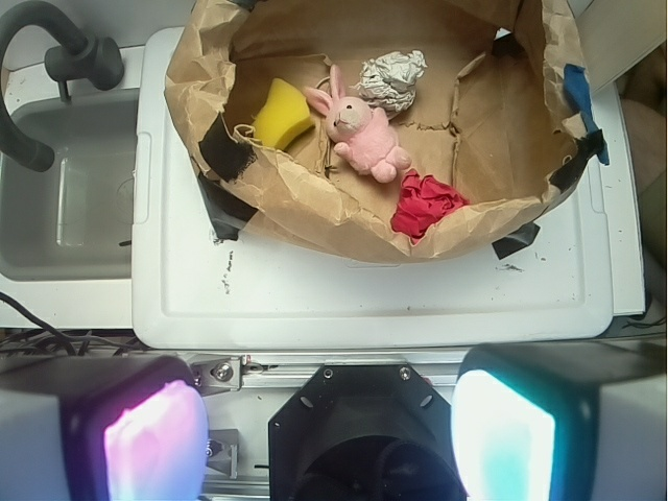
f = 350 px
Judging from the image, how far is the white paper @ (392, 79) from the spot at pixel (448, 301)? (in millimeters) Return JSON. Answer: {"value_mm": 178}
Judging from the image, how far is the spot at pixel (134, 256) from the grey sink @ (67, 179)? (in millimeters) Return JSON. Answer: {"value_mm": 174}
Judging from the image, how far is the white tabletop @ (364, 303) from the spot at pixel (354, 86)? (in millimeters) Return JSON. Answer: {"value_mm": 187}
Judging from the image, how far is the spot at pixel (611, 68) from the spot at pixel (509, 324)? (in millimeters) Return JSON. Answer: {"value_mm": 230}
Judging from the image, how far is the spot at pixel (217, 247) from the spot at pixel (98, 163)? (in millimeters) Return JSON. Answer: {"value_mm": 202}
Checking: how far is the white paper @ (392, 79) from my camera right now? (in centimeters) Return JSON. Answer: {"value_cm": 26}
